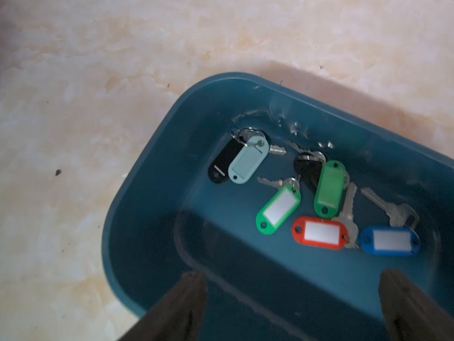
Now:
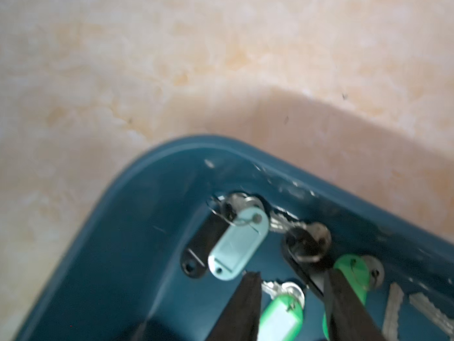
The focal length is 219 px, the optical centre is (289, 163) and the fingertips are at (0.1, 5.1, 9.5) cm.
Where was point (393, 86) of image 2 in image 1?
[355, 59]
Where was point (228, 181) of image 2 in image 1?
[241, 119]
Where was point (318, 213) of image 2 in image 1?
[304, 139]
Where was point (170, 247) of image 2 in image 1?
[198, 167]
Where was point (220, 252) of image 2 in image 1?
[236, 165]
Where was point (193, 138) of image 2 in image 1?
[228, 76]
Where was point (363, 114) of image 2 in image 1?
[334, 78]
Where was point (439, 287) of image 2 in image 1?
[381, 180]
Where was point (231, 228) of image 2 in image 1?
[244, 147]
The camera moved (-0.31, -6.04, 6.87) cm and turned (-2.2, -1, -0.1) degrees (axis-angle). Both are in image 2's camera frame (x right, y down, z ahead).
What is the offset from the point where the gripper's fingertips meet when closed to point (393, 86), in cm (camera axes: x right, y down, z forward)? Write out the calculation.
Match in image 1: (355, 59)
Lens distortion: small, but non-square pixels can throw off triangulation
Estimated depth ≈ 16.5 cm
Right of the camera ≈ 7.9 cm
Down from the camera ≈ -5.4 cm
Offset = (right, down, depth) - fingertips = (7.9, -5.4, 16.5) - (0.1, 5.1, 9.5) = (7.8, -10.5, 7.0) cm
If I closed now, would that point be between the fingertips? no
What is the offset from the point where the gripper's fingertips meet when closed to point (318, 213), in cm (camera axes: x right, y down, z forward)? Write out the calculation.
Match in image 1: (304, 139)
Lens distortion: small, but non-square pixels can throw off triangulation
Estimated depth ≈ 13.8 cm
Right of the camera ≈ 1.8 cm
Down from the camera ≈ 3.0 cm
Offset = (right, down, depth) - fingertips = (1.8, 3.0, 13.8) - (0.1, 5.1, 9.5) = (1.7, -2.1, 4.3) cm
If I closed now, would that point be between the fingertips? no
